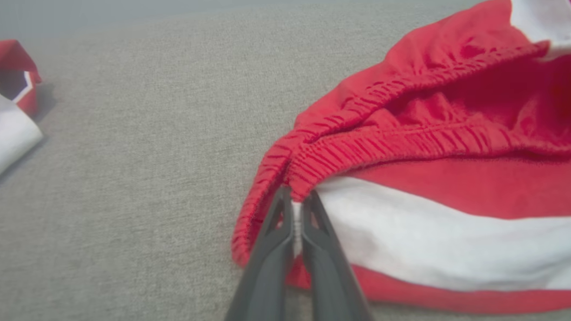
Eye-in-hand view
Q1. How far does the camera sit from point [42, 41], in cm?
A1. 25.6 centimetres

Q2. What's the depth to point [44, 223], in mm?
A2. 120 millimetres

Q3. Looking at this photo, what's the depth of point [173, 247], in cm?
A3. 11.1 centimetres

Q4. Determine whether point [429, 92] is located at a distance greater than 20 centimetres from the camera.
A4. No

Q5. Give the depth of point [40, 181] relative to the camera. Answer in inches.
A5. 5.3 inches

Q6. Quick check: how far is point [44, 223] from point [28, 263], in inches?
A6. 0.7 inches

